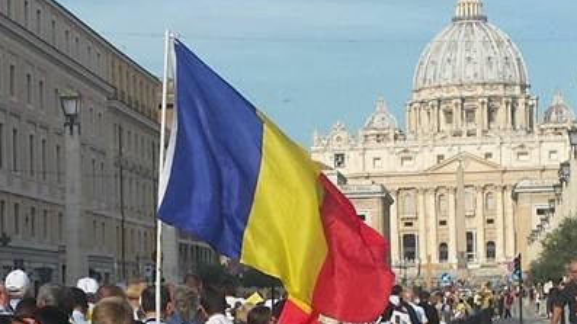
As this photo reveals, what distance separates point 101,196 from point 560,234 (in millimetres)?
20877

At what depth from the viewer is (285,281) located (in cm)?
811

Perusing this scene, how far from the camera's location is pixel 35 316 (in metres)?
7.75

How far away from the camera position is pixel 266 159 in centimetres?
822

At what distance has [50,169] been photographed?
65119 mm

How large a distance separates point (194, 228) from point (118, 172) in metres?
67.2

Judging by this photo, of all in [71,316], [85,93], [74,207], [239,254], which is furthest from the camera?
[85,93]

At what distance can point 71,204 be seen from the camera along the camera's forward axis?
38.8m

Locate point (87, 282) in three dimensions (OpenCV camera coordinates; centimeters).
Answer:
(-197, 118, 1511)

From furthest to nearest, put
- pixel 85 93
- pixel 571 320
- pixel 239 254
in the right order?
pixel 85 93 → pixel 571 320 → pixel 239 254

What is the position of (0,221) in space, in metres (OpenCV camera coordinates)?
(-10.65, 2.20, 57.03)

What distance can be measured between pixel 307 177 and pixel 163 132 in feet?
4.36

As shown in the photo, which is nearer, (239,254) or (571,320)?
(239,254)

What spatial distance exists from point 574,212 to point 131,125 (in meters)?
26.9

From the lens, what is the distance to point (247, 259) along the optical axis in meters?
7.92

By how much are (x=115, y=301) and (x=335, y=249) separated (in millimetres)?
2103

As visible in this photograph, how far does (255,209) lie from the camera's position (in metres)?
8.02

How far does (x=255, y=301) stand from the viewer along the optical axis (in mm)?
16296

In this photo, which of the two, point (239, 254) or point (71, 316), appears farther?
point (71, 316)

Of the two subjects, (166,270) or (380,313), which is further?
(166,270)

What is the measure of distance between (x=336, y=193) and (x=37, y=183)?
179ft

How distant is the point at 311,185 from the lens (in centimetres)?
846

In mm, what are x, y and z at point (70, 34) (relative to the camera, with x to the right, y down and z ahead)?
(-9721, -5702, 68946)
